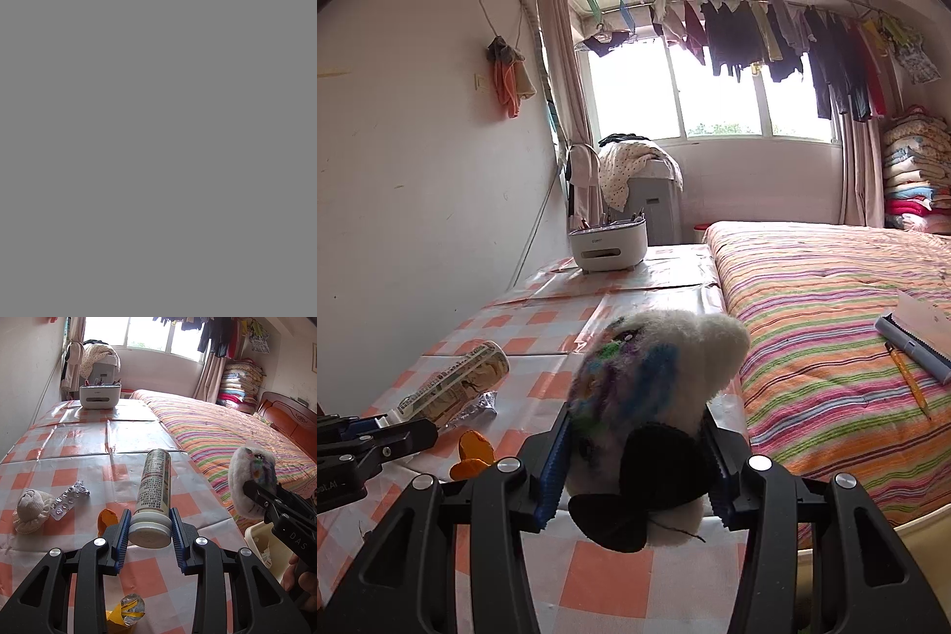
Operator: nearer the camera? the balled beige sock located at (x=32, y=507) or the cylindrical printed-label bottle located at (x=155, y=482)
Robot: the cylindrical printed-label bottle
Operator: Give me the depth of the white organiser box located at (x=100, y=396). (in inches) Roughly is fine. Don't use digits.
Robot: twenty-three inches
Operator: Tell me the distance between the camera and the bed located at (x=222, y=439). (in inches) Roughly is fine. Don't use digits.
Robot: twenty-three inches
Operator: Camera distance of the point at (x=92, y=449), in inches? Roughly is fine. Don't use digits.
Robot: fifteen inches
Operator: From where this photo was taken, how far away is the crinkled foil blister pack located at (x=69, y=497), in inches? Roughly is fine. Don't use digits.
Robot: nine inches
